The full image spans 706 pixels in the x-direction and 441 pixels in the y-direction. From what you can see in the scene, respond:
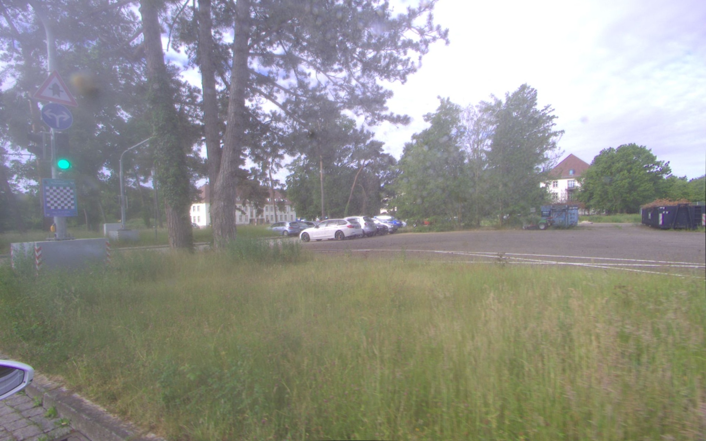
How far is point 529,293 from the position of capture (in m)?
4.91

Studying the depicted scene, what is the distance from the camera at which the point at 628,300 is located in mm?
3973

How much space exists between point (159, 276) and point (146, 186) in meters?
77.2

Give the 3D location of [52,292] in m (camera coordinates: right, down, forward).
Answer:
(-4.21, 0.88, 5.05)

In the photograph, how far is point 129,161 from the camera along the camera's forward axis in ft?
119

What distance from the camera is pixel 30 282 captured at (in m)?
5.65

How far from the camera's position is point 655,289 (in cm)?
438

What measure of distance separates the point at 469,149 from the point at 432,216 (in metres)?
6.64

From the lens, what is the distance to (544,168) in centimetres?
2855

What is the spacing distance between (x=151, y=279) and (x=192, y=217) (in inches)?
181

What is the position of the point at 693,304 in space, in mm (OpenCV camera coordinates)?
(3582, 784, 3800)

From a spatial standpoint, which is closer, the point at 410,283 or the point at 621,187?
the point at 410,283

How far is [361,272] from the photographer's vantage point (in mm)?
6990

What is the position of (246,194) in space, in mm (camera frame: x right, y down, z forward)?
(-11010, -3200, 37333)

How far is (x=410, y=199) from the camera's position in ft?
95.0

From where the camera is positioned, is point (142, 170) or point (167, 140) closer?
point (167, 140)

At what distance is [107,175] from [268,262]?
36771mm

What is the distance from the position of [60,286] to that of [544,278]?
7.39 metres

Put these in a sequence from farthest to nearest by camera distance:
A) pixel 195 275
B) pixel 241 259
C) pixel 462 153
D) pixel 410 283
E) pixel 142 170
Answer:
pixel 142 170
pixel 462 153
pixel 241 259
pixel 195 275
pixel 410 283

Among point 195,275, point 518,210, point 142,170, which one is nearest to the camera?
point 195,275

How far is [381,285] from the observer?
234 inches

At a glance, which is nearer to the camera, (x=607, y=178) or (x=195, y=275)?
(x=195, y=275)

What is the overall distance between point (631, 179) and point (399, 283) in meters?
74.0
